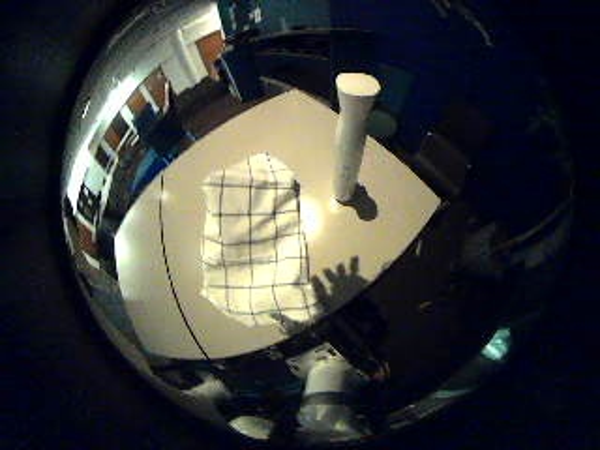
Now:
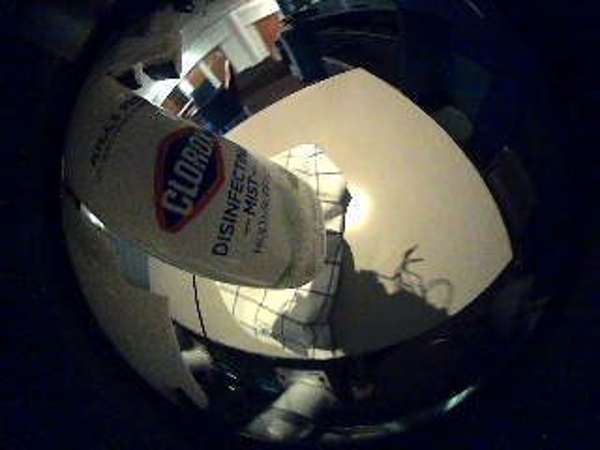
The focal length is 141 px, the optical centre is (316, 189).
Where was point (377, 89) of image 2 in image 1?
[309, 106]
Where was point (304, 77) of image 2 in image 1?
[243, 98]
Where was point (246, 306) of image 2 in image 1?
[239, 295]
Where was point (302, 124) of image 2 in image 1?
[252, 141]
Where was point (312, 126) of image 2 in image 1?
[260, 141]
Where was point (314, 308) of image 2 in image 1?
[295, 270]
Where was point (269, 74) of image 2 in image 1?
[207, 95]
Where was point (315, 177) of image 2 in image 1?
[272, 173]
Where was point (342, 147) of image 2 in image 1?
[287, 154]
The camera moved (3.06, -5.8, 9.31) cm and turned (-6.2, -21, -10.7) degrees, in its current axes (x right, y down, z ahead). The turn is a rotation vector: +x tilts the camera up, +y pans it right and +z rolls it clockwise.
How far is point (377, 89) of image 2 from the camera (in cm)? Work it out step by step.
Match in image 1: (309, 106)
Lens distortion: too large to triangulate
Estimated depth ~ 39.2 cm
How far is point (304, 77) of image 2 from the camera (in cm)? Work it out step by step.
Match in image 1: (243, 98)
Lens distortion: too large to triangulate
Estimated depth ~ 207.1 cm
